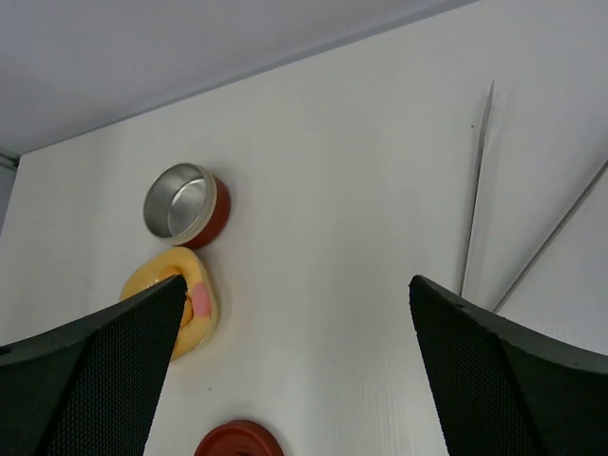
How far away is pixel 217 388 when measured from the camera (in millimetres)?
448

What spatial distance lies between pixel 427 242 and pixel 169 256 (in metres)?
0.332

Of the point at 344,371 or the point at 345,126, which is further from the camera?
the point at 345,126

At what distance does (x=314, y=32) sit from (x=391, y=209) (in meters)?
0.296

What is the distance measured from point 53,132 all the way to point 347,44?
61.8cm

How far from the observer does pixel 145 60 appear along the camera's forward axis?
1.890 feet

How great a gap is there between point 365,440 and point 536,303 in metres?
0.210

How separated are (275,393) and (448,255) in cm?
24.4

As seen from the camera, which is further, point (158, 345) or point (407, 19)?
point (407, 19)

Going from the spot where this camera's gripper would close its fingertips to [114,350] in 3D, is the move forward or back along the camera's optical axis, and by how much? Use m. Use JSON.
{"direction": "back", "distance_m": 0.056}

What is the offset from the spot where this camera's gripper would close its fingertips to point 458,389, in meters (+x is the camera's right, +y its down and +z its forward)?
(0.047, 0.025, -0.045)

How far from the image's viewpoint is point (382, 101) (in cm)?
47.7

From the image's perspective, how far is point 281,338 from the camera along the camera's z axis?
0.434m

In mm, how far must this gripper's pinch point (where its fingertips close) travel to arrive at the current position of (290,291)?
303

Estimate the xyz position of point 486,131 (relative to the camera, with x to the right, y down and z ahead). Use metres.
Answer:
(0.203, -0.111, 0.411)

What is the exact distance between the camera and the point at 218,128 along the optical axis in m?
0.581

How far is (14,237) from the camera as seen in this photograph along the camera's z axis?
0.721 metres

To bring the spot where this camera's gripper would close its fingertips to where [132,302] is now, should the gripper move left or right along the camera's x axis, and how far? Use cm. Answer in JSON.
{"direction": "left", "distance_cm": 4.7}

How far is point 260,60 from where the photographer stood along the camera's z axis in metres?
0.580

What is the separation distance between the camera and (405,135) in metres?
0.449

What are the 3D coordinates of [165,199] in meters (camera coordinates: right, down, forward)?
(-0.202, -0.047, 0.543)

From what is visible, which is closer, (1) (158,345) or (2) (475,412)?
(2) (475,412)

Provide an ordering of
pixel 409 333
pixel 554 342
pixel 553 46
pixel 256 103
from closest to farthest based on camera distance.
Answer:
pixel 554 342
pixel 409 333
pixel 553 46
pixel 256 103

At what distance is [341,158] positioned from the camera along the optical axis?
18.69 inches

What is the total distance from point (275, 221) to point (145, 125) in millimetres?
346

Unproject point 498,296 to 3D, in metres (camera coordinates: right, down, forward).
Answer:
(0.188, 0.063, 0.357)

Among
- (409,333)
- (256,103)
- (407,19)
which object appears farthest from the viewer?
(256,103)
